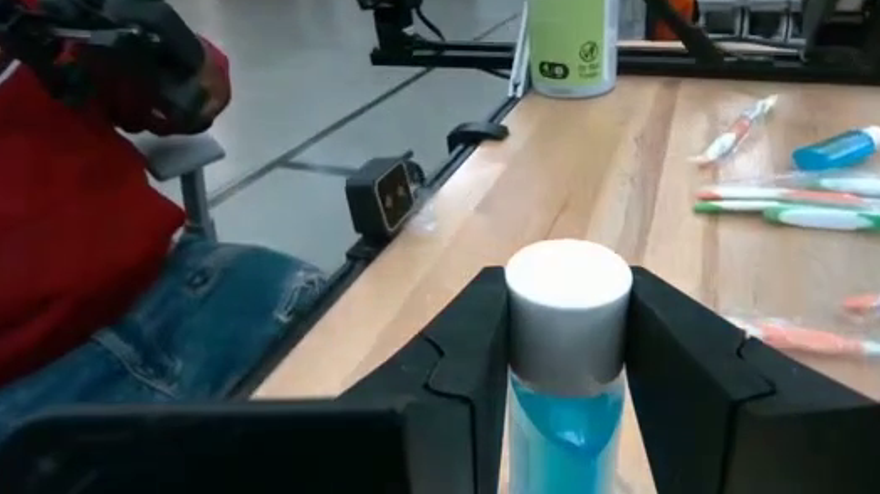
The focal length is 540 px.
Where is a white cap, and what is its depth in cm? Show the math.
Pixel: (568, 276)
Edge pixels: (569, 241), (569, 395)
Size in pixels = 395 - 241 = 154 px
Physical size ≈ 2.8 cm
Distance = focal length × physical size / size in pixels = 540 × 2.8 / 154 = 9.8 cm
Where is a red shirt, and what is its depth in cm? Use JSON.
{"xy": [76, 225], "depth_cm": 53.8}
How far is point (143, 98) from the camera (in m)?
0.471
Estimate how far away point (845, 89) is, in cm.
62.2
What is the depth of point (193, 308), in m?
0.614
